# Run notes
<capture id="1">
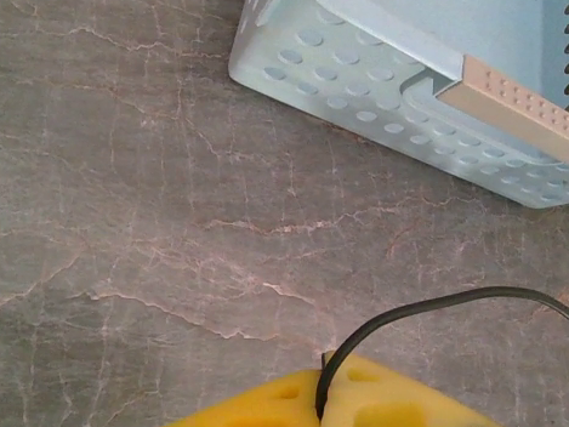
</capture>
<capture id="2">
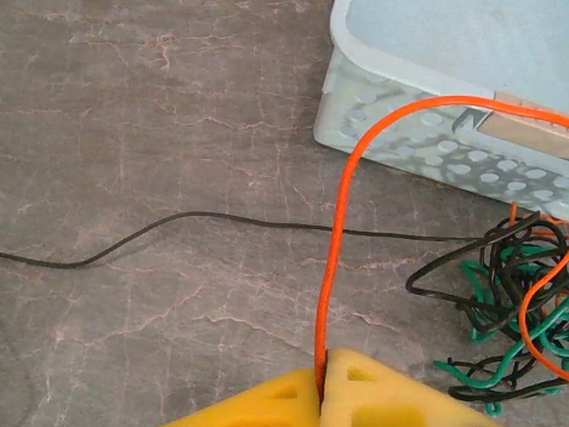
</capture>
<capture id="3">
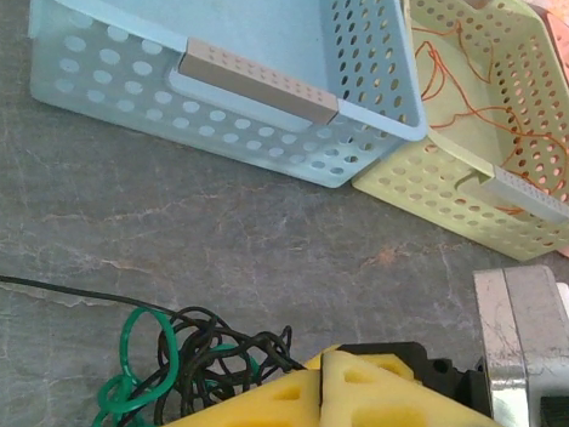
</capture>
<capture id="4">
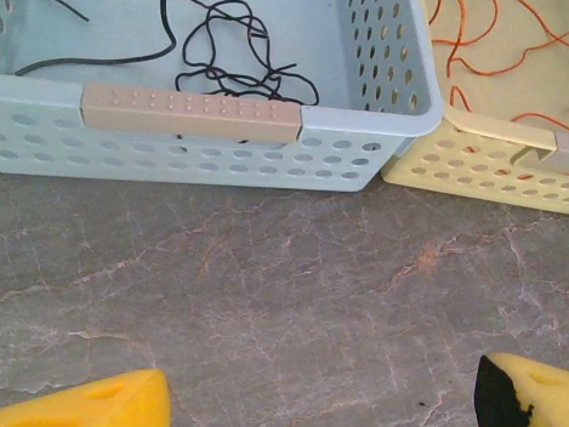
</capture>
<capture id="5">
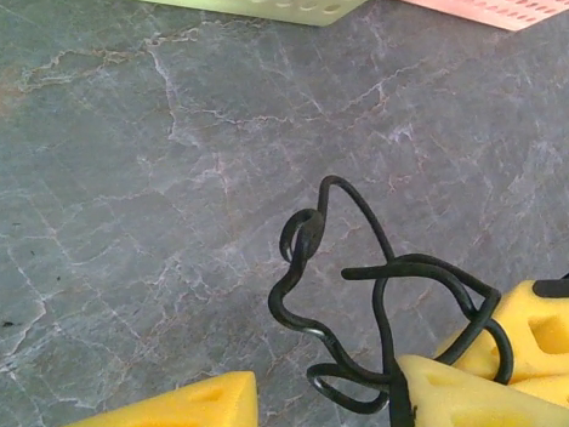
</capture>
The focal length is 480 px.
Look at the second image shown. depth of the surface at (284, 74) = 26.0 cm.
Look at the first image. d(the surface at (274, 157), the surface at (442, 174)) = 9.5 cm.
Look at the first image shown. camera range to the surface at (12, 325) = 15.7 cm.
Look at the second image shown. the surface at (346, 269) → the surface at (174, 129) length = 10.9 cm.
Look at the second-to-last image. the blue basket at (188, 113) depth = 17.6 cm.
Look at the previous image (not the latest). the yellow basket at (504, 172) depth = 25.7 cm.
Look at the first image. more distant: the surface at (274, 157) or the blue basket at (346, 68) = The surface at (274, 157).
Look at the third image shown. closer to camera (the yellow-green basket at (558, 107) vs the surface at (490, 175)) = The surface at (490, 175).
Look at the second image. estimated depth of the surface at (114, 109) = 23.7 cm.
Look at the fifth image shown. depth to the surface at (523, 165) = 36.7 cm.
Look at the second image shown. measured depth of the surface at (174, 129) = 23.8 cm.
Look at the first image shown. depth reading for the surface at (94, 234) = 17.2 cm.
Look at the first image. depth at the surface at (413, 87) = 16.4 cm.
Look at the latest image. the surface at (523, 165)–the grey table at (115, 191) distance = 31.3 cm.
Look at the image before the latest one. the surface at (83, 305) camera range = 22.2 cm.
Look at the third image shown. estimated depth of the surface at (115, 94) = 24.0 cm.
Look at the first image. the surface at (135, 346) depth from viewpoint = 17.1 cm.
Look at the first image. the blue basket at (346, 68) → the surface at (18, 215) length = 12.2 cm.
